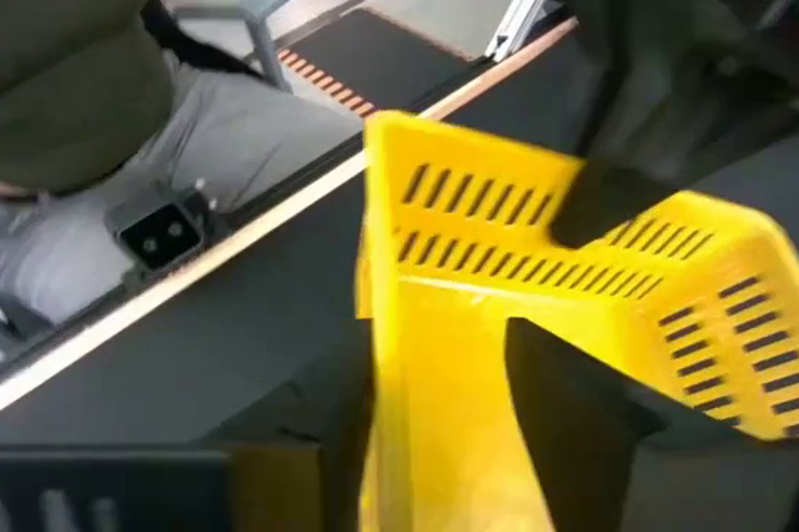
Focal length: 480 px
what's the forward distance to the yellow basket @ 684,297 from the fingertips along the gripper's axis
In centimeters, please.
7.8 cm

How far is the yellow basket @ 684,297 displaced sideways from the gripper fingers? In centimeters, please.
right: 9.9 cm

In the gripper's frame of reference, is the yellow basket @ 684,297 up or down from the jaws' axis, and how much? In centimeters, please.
down: 2.4 cm

